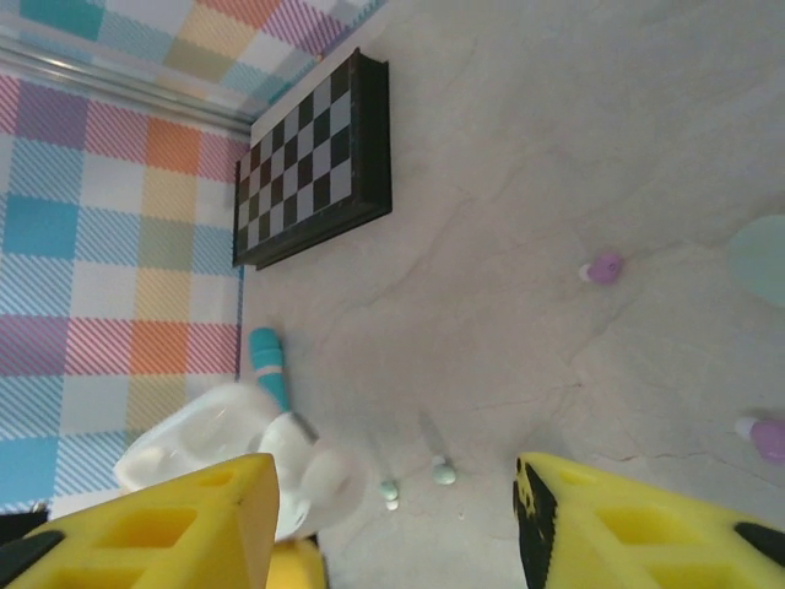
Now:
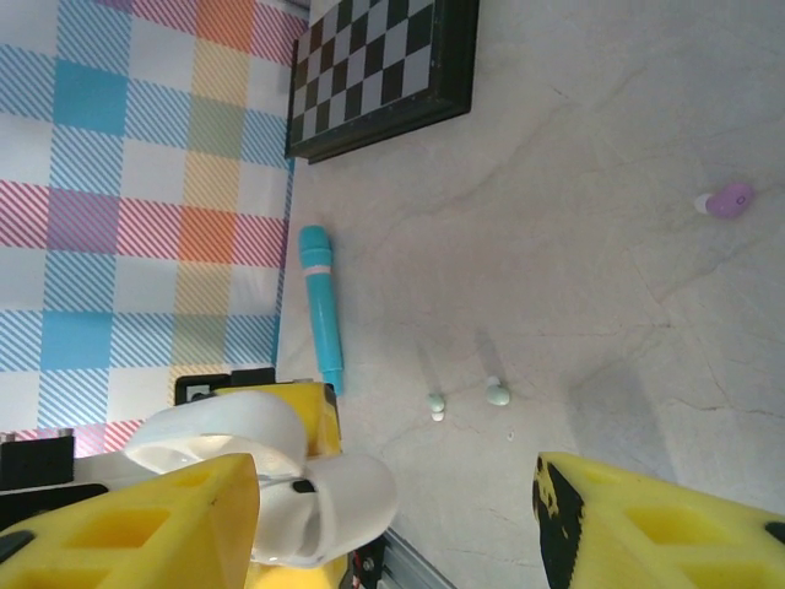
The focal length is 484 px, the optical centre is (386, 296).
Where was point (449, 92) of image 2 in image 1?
[371, 196]
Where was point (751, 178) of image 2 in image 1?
[618, 248]
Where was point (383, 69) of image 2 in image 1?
[313, 181]
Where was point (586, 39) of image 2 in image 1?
[477, 146]
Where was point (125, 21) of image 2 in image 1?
[77, 157]
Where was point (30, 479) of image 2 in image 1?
moved
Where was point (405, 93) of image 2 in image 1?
[332, 201]
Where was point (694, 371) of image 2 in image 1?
[607, 424]
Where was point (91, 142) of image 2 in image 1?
[40, 268]
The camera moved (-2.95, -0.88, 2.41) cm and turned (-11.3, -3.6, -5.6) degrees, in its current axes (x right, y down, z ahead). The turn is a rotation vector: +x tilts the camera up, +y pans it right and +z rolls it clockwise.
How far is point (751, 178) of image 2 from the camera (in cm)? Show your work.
Match in image 1: (618, 248)
Lens distortion: small
With the camera's turn undone = (618, 248) rotated by (11.3, 3.6, 5.6) degrees = (675, 172)
Shift in x = 675 − 751 = -76 px
Pixels from centre = 675 − 386 = 289 px
Depth = (focal length × move right − pixels from centre × move ahead) ÷ shift = (484 × (-2.95) − 289 × 2.41) ÷ (-76) = (-1427.8 − 696.49) ÷ (-76) = -2124.29 ÷ (-76) = 28.0 cm
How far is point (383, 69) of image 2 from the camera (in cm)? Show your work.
Match in image 1: (313, 181)
Lens distortion: small
With the camera's turn undone = (313, 181) rotated by (11.3, 3.6, 5.6) degrees = (357, 69)
Shift in x = 357 − 383 = -26 px
Pixels from centre = 357 − 386 = -29 px
Depth = (focal length × move right − pixels from centre × move ahead) ÷ shift = (484 × (-2.95) − (-29) × 2.41) ÷ (-26) = (-1427.8 − (-69.89)) ÷ (-26) = -1357.91 ÷ (-26) = 52.2 cm
